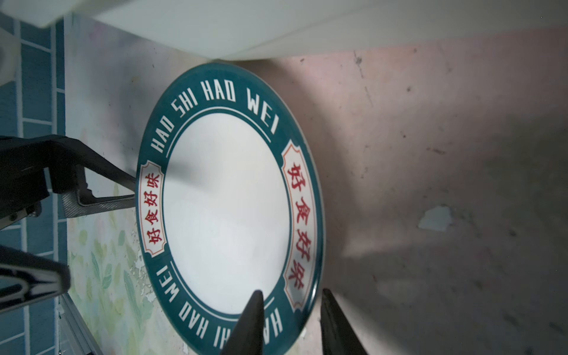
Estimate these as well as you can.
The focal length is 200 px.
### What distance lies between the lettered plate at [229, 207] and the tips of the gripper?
Around 63 millimeters to the lettered plate.

